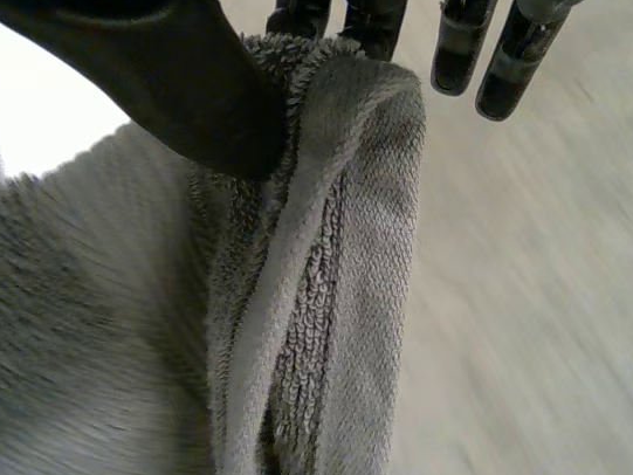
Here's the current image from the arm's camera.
Straight-line distance, the surface at (444,238) to the surface at (446,157): 0.107 m.
The surface at (468,259) sits 0.582 m from the camera.
Measured in 3D, the distance from the surface at (468,259) to the surface at (520,204) is 0.091 m.
